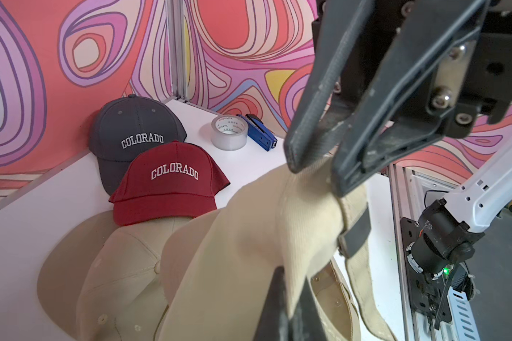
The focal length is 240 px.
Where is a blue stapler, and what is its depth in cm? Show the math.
Position in the image: (257, 130)
Edge pixels: (244, 116), (273, 148)
Size in pixels = sqrt((273 - 244)^2 + (148 - 116)^2) = 43 px
True size ≈ 12.9 cm
Depth = focal length * true size / size in pixels = 240 * 12.9 / 43 = 72.0 cm
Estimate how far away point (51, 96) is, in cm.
48.0
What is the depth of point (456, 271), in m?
0.486
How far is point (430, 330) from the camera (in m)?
0.411
